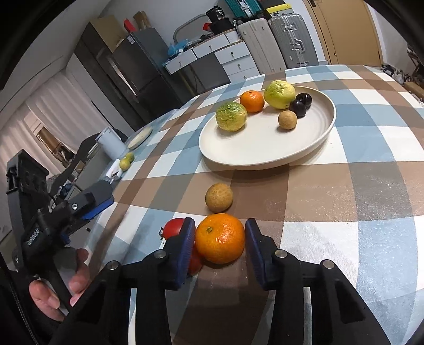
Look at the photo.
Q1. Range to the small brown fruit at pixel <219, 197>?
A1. about 15.4 centimeters

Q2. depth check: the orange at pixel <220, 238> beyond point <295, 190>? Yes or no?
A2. no

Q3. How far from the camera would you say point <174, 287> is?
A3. about 6.5 centimeters

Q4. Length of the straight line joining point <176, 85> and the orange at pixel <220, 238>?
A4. about 213.4 centimeters

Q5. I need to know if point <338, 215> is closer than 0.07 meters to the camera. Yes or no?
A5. no

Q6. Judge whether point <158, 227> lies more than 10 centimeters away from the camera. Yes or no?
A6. yes

